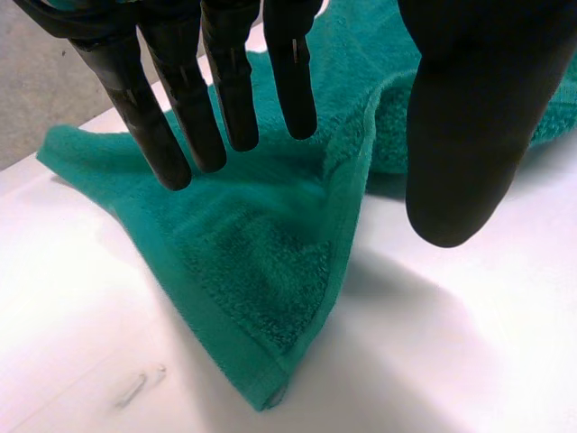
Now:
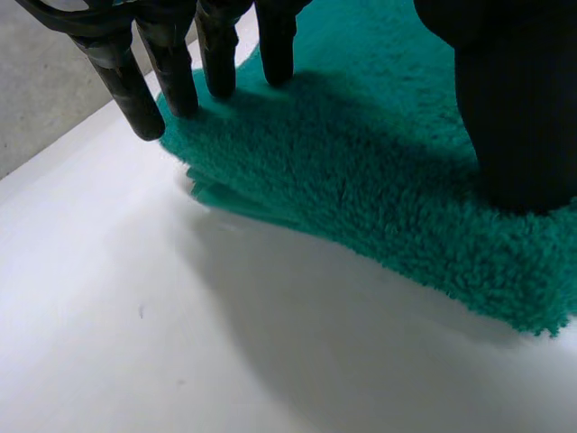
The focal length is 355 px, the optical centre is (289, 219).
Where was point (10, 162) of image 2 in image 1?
[98, 106]
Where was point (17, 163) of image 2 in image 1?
[103, 108]
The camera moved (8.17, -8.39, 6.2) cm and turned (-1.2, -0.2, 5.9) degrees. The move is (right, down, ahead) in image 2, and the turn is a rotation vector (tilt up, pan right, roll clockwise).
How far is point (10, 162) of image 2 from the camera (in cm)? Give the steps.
In image 1: (98, 106)
Lens distortion: small
Corrected for the turn = (98, 106) rotated by (1.2, 0.2, -5.9) degrees = (87, 118)
Shift in x = 87 − 10 = 77 px
Pixels from centre = 87 − 289 = -202 px
Depth = (focal length × move right − pixels from centre × move ahead) / shift = (355 × 8.17 − (-202) × 6.2) / 77 = (2900.35 − (-1252.4)) / 77 = 4152.75 / 77 = 53.9 cm
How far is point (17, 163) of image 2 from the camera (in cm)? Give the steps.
In image 1: (103, 108)
Lens distortion: small
Corrected for the turn = (103, 108) rotated by (1.2, 0.2, -5.9) degrees = (93, 120)
Shift in x = 93 − 17 = 76 px
Pixels from centre = 93 − 289 = -196 px
Depth = (focal length × move right − pixels from centre × move ahead) / shift = (355 × 8.17 − (-196) × 6.2) / 76 = (2900.35 − (-1215.2)) / 76 = 4115.55 / 76 = 54.2 cm
